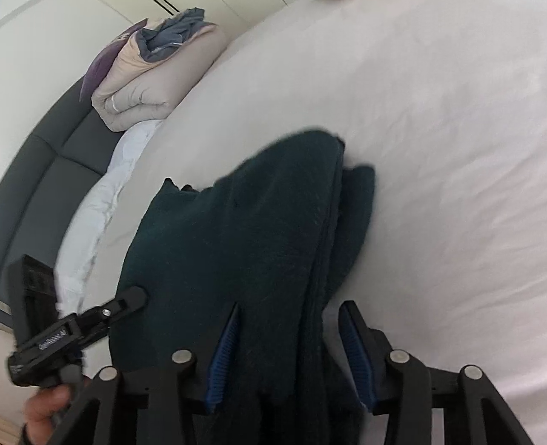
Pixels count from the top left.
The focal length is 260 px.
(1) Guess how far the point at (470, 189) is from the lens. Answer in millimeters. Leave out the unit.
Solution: 113
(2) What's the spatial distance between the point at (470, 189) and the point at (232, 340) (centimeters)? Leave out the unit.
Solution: 14.1
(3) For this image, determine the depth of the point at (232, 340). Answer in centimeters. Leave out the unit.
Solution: 9.7
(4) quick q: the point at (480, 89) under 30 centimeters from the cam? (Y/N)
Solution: Y
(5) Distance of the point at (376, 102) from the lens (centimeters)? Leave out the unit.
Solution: 20.4
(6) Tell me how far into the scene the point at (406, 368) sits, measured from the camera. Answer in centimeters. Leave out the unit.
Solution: 6.4
